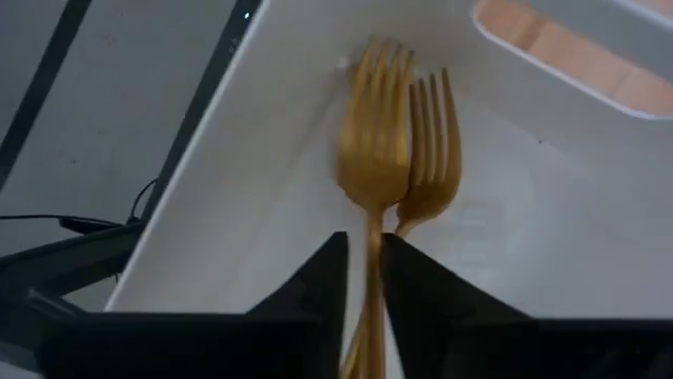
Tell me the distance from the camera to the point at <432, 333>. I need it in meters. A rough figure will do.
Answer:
0.06 m.
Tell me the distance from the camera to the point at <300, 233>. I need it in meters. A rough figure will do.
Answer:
0.16 m.
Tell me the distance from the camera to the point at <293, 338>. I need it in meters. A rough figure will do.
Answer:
0.03 m.
